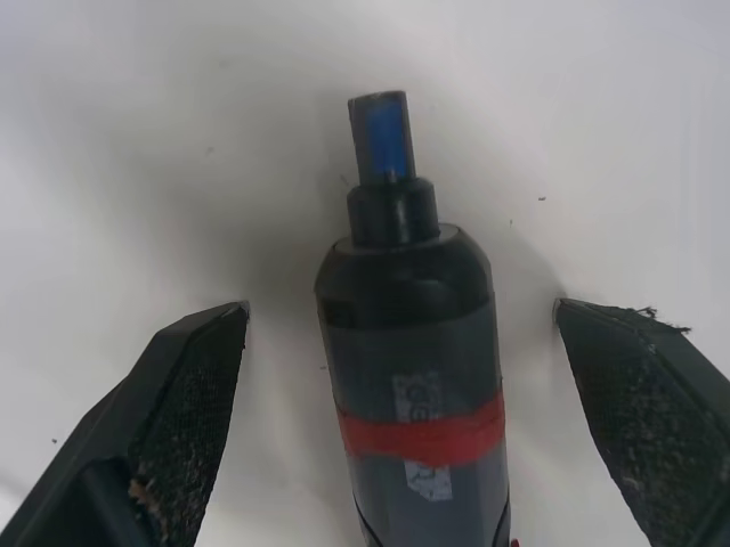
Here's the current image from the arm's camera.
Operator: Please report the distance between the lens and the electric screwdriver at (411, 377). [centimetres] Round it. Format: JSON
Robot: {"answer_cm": 8}
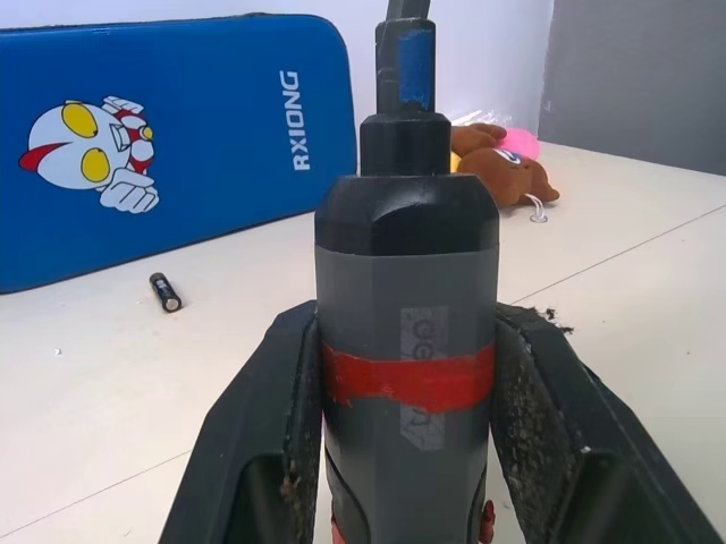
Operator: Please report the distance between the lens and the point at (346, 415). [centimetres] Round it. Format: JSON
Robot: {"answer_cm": 8}
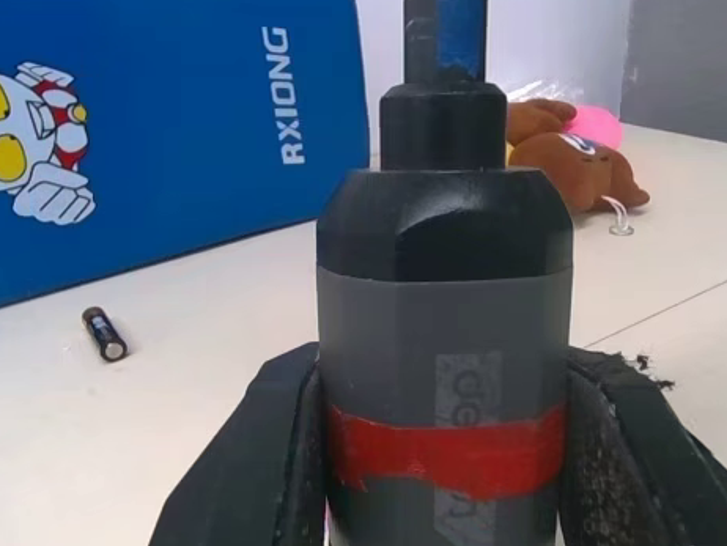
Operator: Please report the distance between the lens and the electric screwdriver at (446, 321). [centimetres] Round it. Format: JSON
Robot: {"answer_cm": 7}
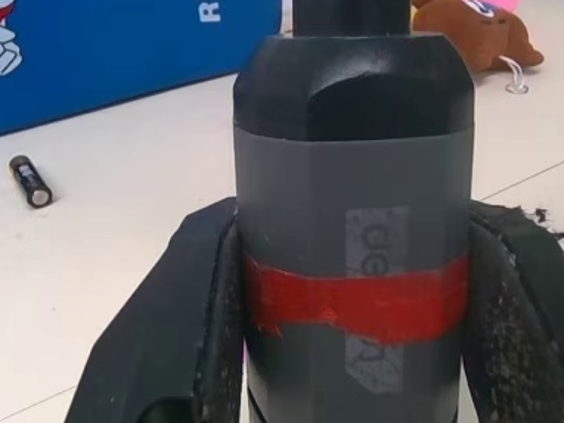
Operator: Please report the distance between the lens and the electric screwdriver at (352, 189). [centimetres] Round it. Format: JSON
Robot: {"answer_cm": 7}
